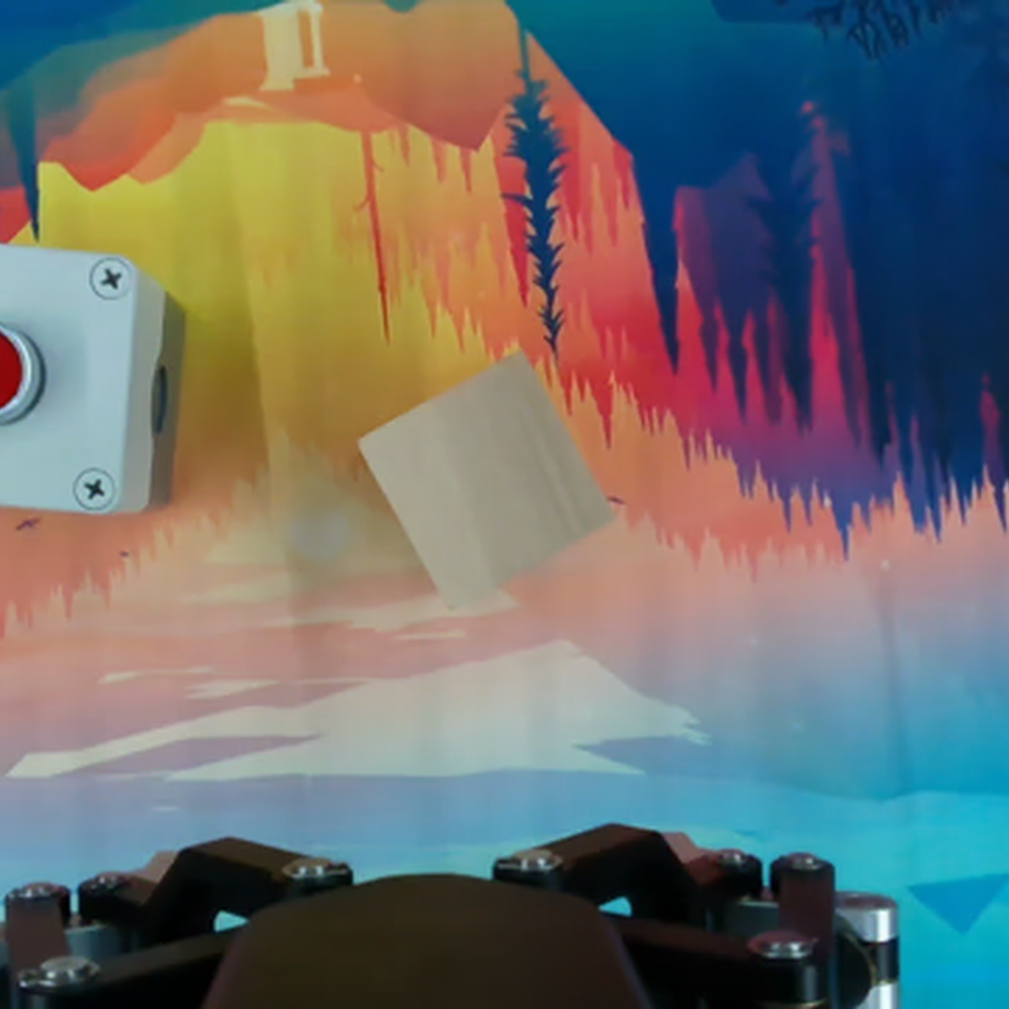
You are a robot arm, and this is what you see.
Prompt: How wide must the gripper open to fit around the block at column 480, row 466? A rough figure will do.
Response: 6 centimeters

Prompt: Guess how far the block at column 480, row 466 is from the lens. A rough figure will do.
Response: 39 centimeters

